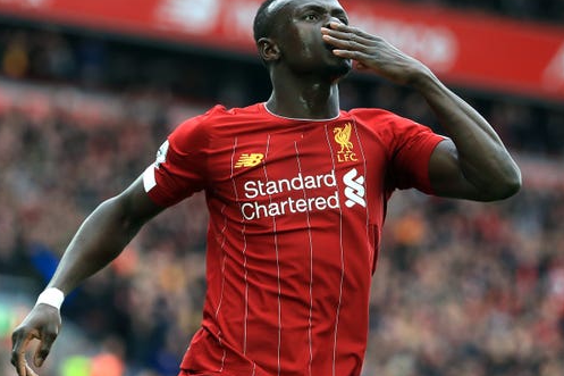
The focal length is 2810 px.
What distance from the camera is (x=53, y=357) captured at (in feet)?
96.6

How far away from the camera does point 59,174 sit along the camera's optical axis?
1436 inches

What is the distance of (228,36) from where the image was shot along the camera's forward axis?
50992 mm

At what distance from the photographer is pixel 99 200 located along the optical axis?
35.6 m

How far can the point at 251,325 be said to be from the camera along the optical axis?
9406 millimetres

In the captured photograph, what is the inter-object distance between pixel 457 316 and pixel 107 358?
699 centimetres

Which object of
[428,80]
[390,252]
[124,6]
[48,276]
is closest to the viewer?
[428,80]

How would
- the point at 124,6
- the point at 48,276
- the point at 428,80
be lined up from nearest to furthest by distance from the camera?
the point at 428,80 < the point at 48,276 < the point at 124,6

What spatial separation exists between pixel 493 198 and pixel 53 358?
2023cm

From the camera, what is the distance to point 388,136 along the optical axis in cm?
981

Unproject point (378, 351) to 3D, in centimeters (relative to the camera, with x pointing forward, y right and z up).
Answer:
(3165, 108, -184)

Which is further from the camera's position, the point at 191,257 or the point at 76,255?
the point at 191,257

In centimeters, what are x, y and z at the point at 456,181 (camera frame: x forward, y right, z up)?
(953, 59, 2)

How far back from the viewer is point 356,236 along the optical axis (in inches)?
375

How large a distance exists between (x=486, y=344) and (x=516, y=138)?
66.1 feet

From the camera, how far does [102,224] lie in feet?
33.2

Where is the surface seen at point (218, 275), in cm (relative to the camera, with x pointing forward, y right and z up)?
(971, -22, -30)

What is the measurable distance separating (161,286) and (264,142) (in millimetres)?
21734

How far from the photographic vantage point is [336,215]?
950 centimetres

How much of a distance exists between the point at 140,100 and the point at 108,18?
157 inches

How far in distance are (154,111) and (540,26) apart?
1349cm

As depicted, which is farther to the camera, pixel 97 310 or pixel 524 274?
pixel 524 274

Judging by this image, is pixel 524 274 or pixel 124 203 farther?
pixel 524 274
